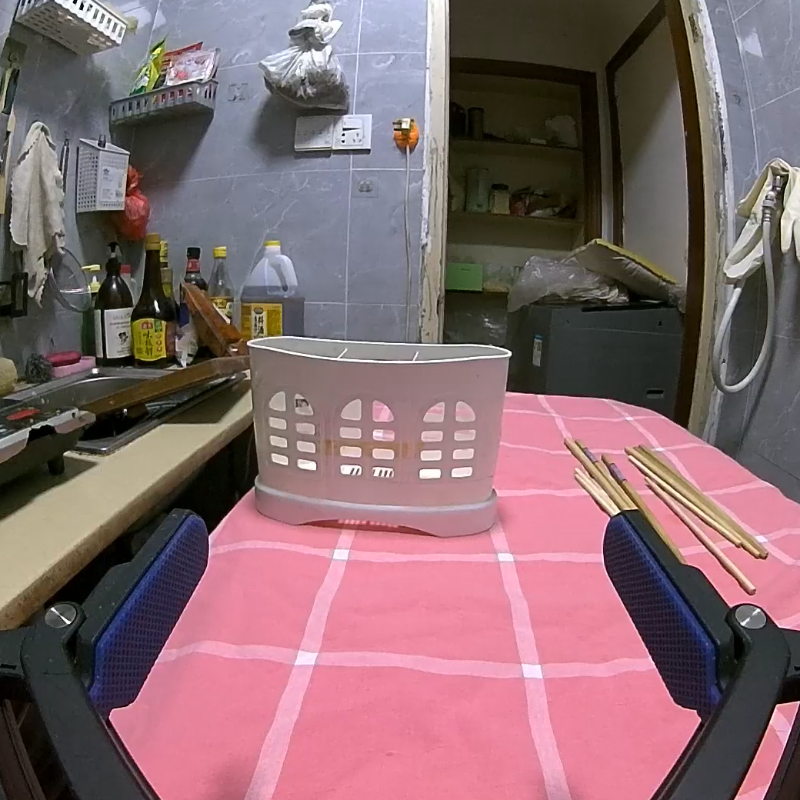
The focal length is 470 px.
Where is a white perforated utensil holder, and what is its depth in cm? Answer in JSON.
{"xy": [388, 435], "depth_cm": 31.2}
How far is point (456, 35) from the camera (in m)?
1.906
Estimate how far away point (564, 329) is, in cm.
134.4
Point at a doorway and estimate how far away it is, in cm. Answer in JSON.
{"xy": [657, 25], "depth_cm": 123.8}
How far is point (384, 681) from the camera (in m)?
0.180
